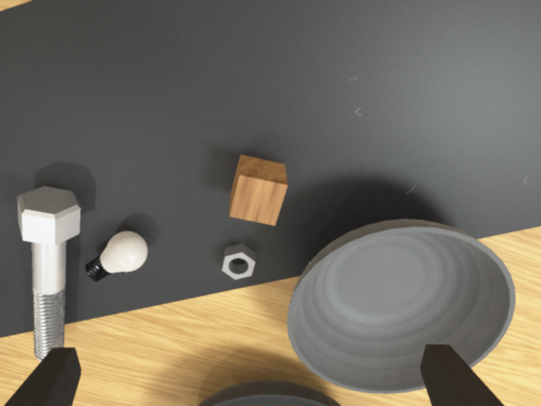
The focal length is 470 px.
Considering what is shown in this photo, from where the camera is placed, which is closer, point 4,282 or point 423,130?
point 423,130

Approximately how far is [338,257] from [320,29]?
139 mm

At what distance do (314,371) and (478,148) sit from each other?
16.6cm

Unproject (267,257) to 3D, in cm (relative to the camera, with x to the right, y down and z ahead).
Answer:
(-0.2, 3.5, 30.4)

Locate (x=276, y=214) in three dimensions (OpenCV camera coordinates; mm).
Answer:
(3, 6, 257)

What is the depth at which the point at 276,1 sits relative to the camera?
22.7 cm

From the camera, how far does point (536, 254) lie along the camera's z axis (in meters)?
0.31

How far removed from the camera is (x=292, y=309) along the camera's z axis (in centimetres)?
27.2

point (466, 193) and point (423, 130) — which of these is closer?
point (423, 130)

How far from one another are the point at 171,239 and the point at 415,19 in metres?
0.19

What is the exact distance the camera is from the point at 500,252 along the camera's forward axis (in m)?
0.31

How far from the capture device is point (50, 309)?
11.42 inches

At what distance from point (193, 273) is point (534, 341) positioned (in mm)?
250

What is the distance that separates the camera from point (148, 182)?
0.897 ft

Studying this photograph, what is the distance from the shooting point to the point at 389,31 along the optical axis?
0.778ft

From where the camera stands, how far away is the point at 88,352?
1.125 ft
